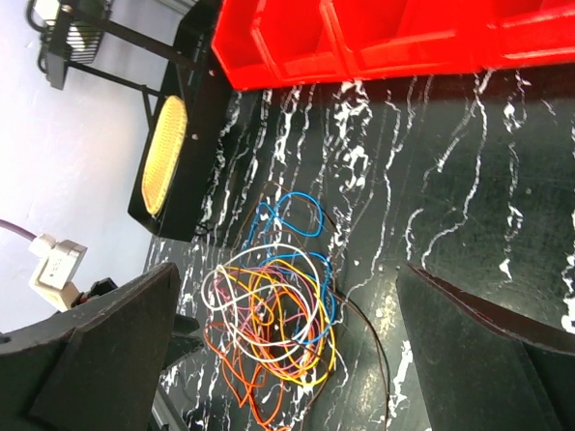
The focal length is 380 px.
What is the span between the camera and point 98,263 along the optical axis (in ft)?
2.573

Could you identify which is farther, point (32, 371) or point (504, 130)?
point (504, 130)

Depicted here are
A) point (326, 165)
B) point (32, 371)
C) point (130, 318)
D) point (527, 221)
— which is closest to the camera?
point (32, 371)

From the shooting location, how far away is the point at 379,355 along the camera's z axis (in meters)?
0.290

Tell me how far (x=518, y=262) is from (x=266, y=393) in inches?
10.98

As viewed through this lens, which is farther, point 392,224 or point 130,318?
point 392,224

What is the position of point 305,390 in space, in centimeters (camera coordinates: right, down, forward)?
(1.7, 16.2, 34.6)

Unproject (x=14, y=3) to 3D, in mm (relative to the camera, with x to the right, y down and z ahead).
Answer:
(-462, -358, 644)

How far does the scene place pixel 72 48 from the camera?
60.0 cm

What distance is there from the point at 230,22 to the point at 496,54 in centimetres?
37.2

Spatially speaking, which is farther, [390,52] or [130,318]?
[390,52]

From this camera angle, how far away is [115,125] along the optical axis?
75.5 centimetres

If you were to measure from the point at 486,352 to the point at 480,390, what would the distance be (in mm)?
10

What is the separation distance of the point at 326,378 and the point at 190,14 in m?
0.689

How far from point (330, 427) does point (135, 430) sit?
252 millimetres

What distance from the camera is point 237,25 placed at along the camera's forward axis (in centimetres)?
50.3

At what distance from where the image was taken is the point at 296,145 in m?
0.438

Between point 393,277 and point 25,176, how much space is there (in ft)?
2.294

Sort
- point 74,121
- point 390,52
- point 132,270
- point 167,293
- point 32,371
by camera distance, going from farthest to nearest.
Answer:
point 132,270 > point 74,121 > point 390,52 > point 167,293 > point 32,371

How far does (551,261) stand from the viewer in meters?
0.212

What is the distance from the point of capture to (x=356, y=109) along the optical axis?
1.214 ft

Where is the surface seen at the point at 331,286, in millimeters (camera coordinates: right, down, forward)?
(41, 65, 346)

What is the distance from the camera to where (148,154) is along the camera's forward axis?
771 mm
